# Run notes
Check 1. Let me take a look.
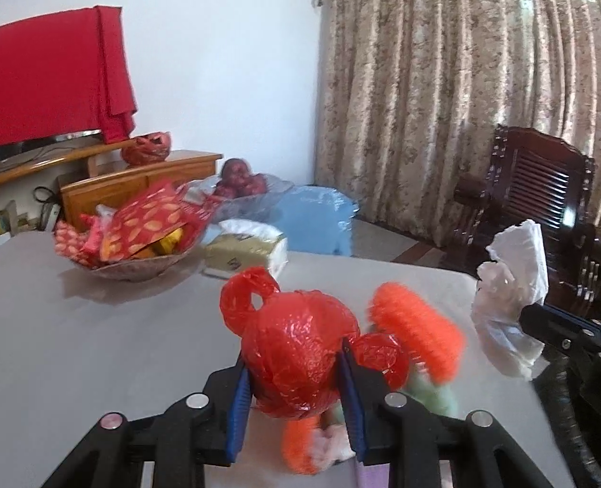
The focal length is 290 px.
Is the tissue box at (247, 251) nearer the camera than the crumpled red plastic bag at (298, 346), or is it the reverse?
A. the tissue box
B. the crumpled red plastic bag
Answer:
B. the crumpled red plastic bag
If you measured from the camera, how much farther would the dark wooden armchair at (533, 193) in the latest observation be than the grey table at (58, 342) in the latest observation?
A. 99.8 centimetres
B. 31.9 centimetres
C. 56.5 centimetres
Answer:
A. 99.8 centimetres
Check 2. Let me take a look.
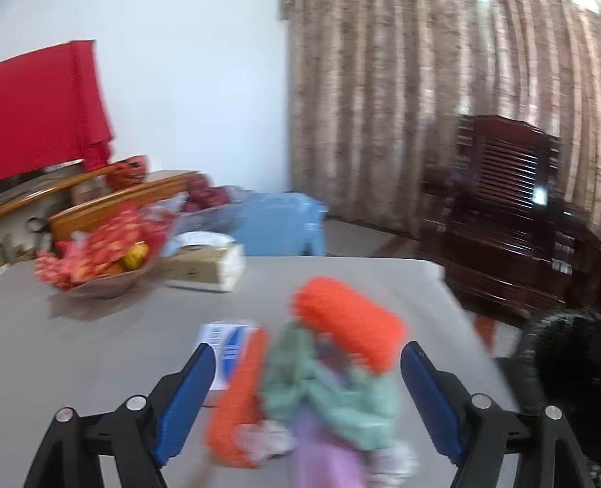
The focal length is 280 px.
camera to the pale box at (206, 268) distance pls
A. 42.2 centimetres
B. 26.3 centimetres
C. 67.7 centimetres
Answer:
A. 42.2 centimetres
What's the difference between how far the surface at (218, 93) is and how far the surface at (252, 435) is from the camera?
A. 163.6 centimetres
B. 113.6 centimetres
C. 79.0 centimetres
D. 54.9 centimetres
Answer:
A. 163.6 centimetres
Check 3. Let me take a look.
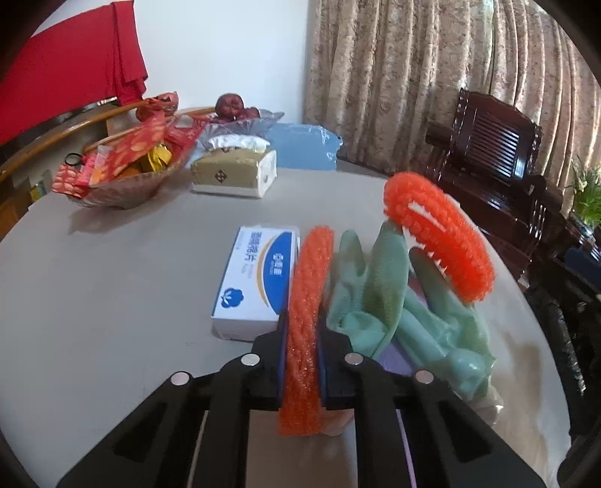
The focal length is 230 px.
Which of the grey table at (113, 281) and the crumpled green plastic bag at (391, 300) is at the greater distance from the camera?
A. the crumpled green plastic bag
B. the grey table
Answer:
B. the grey table
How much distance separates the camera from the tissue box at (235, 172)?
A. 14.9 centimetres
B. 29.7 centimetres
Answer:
B. 29.7 centimetres
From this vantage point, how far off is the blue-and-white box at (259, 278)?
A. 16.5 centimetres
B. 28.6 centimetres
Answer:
A. 16.5 centimetres
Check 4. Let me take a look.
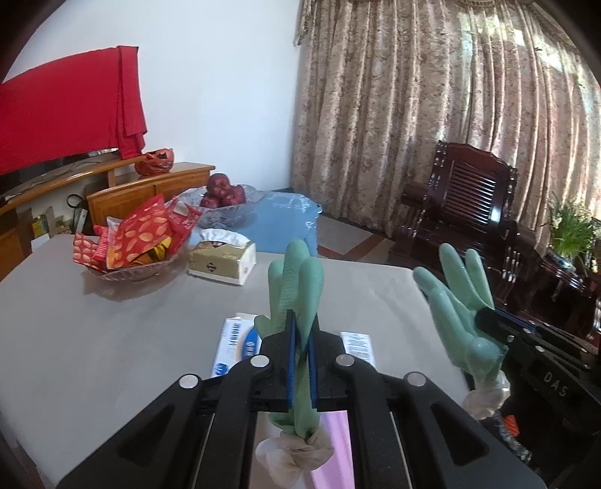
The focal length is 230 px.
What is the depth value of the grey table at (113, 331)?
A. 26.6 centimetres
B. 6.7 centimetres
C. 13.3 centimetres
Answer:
A. 26.6 centimetres
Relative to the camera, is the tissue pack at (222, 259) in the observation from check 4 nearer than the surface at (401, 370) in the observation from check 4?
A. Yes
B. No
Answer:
B. No
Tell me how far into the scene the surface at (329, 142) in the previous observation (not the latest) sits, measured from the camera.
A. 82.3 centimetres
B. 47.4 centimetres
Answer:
A. 82.3 centimetres
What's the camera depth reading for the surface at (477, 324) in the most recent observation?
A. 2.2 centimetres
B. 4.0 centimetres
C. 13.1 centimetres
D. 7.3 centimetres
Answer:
C. 13.1 centimetres
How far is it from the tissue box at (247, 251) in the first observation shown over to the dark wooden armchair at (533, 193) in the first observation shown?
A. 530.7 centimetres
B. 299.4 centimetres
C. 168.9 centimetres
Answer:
C. 168.9 centimetres
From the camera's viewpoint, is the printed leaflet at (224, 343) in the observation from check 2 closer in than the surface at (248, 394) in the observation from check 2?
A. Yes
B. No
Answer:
B. No
